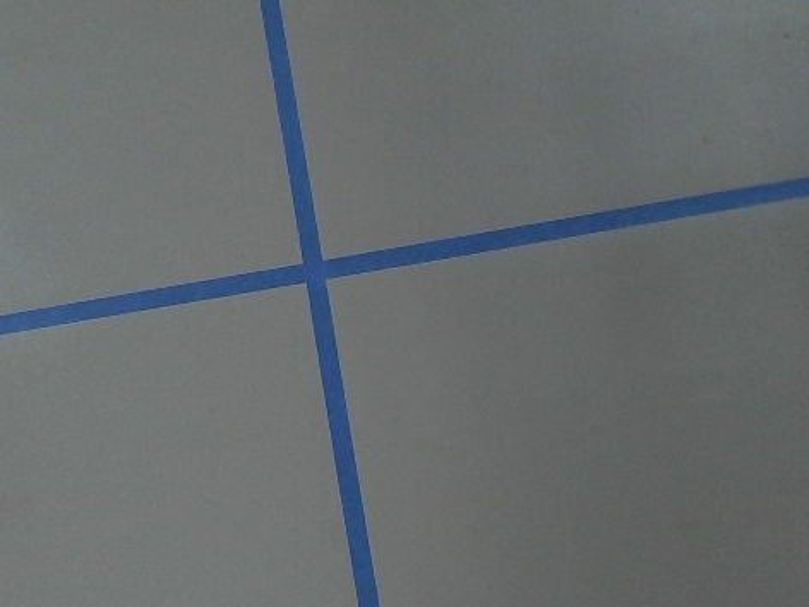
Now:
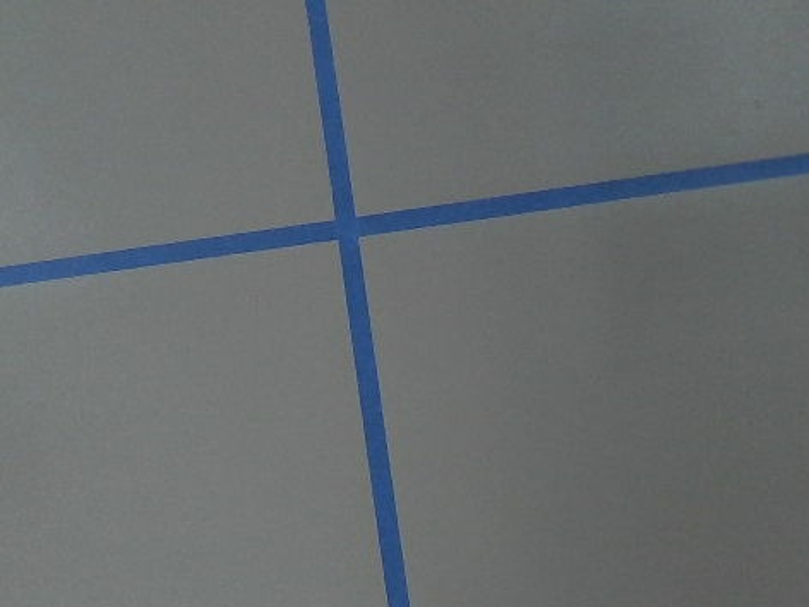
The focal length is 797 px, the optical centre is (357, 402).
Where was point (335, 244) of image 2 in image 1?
[303, 286]
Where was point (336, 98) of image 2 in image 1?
[301, 147]
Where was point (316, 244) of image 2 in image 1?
[285, 287]
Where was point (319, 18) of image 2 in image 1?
[283, 70]
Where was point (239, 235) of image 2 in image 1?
[211, 281]
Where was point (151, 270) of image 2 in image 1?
[127, 317]
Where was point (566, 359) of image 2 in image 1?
[529, 391]
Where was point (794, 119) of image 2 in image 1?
[741, 153]
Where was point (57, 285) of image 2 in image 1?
[37, 334]
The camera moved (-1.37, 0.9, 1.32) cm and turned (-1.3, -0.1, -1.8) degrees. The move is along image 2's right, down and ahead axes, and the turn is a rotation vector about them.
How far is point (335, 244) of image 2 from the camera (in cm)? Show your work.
Same point in image 1: (303, 286)
Lens distortion: small
With the camera's turn undone = (303, 286) rotated by (1.3, 0.1, 1.8) degrees = (308, 266)
Shift in x = 308 - 335 = -27 px
Pixels from centre = 308 - 357 = -49 px
Depth = (focal length × move right - pixels from centre × move ahead) / shift = (797 × (-1.37) - (-49) × 1.32) / (-27) = (-1091.89 - (-64.68)) / (-27) = -1027.21 / (-27) = 38.0 cm
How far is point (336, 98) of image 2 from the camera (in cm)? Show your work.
Same point in image 1: (301, 147)
Lens distortion: small
With the camera's turn undone = (301, 147) rotated by (1.3, 0.1, 1.8) degrees = (310, 125)
Shift in y = 125 - 98 = 27 px
Pixels from centre = 125 - 402 = -277 px
Depth = (focal length × move down - pixels from centre × move ahead) / shift = (797 × 0.9 - (-277) × 1.32) / 27 = (717.3 - (-365.64)) / 27 = 1082.94 / 27 = 40.1 cm
